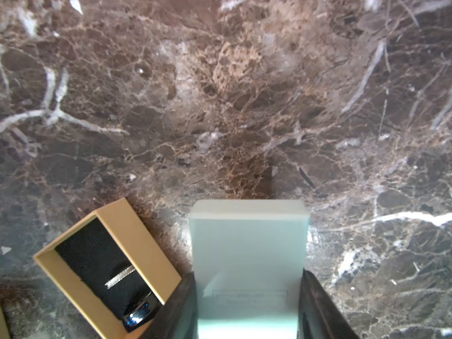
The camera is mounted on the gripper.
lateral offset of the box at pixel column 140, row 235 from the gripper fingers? Left: 6.9cm.
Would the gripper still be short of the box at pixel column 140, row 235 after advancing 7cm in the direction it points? No.
